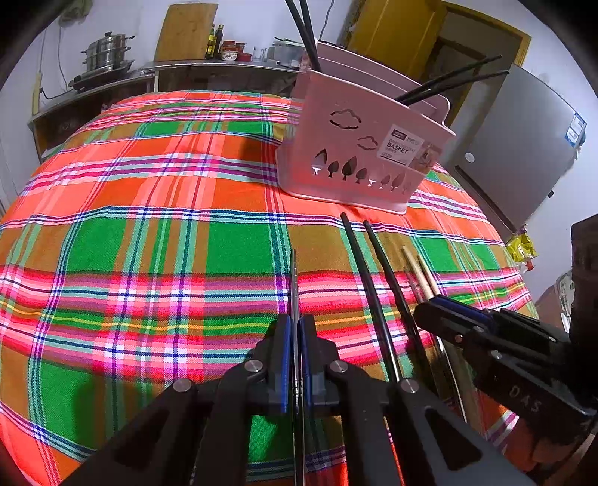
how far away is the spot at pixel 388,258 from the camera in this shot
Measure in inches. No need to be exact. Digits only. 7
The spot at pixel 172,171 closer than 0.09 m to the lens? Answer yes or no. No
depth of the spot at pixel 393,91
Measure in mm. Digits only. 157
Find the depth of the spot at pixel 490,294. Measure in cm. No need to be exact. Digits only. 19
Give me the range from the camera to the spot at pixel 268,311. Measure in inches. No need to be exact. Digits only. 5
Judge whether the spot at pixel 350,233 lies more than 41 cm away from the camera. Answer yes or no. No
